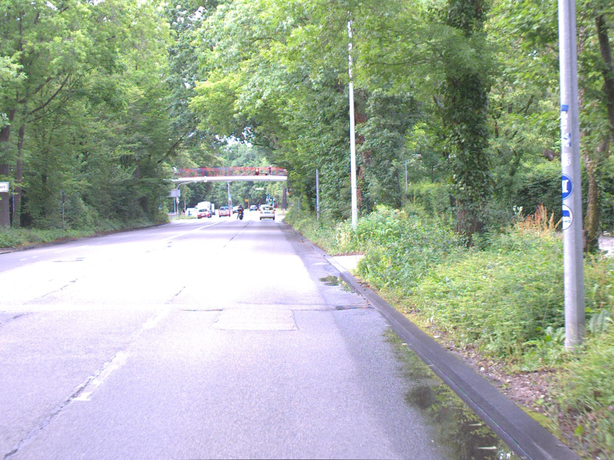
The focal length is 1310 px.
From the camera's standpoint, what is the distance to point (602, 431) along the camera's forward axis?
25.0 feet

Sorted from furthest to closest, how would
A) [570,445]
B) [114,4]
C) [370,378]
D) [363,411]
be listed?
1. [114,4]
2. [370,378]
3. [363,411]
4. [570,445]

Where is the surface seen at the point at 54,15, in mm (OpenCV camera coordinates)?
(-10437, -8803, 54089)

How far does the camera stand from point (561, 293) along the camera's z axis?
1170cm

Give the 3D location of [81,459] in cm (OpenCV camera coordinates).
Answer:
(-132, 134, 768)

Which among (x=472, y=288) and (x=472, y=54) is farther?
(x=472, y=54)

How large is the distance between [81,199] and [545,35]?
67496 mm

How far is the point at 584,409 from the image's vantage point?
8.54 metres

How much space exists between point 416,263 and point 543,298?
6.72 m

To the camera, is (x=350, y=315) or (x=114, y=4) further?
(x=114, y=4)

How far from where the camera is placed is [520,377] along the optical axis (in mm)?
10396

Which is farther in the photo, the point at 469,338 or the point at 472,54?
the point at 472,54

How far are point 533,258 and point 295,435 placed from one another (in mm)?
7301

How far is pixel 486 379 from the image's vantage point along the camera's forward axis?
10.4 m

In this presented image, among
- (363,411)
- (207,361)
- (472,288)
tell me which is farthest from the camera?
(472,288)

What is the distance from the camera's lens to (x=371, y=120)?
42823 millimetres

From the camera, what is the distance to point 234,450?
7.95m

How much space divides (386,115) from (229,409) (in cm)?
2848

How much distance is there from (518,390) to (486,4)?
11.4 meters

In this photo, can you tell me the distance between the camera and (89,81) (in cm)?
6765

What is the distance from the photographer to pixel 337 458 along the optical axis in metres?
7.79

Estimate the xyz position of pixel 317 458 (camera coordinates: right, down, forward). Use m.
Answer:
(0.06, 1.35, 7.80)

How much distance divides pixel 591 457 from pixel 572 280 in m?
5.04
